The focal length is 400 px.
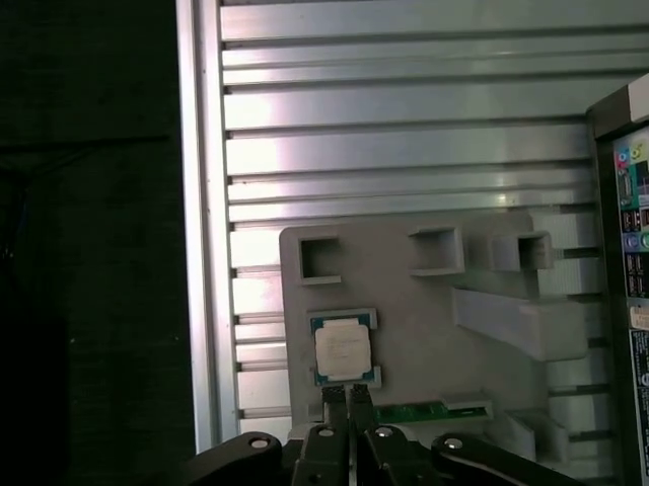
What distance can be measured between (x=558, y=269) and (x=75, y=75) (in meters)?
1.373

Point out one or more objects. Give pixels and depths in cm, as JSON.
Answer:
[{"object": "ribbed metal table", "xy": [406, 122], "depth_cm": 35.2}, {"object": "green memory stick", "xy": [416, 413], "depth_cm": 31.9}]

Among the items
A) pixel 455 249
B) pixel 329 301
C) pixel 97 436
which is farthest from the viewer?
pixel 97 436

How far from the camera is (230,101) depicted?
0.350 meters

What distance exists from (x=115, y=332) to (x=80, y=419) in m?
0.267

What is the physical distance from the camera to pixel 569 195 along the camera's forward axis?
352mm

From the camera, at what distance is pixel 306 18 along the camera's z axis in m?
0.354

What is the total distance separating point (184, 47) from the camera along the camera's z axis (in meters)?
0.349

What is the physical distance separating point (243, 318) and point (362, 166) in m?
0.166

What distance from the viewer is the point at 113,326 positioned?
1.167 meters

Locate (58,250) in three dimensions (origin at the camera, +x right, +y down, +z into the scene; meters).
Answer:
(-0.779, 0.010, 1.175)

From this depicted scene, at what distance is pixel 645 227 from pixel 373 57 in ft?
0.854

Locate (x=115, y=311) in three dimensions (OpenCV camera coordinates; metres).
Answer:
(-0.607, 0.188, 1.169)

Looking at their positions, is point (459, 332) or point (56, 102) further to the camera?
point (56, 102)

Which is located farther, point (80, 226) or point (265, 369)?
point (80, 226)

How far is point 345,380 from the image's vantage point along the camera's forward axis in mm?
320

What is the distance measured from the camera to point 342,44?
35.4 centimetres

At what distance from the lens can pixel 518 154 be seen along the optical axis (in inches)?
13.86
